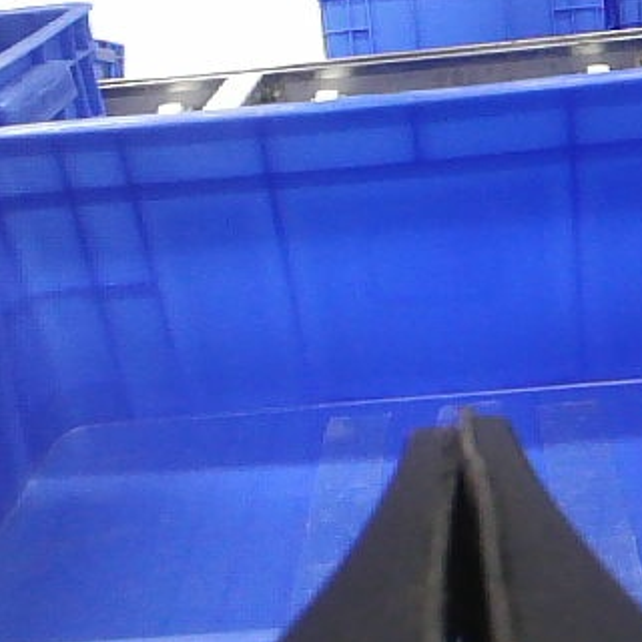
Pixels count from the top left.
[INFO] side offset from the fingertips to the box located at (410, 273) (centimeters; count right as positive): -2.0
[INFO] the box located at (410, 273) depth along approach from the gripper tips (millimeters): 336
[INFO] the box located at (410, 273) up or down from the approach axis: down
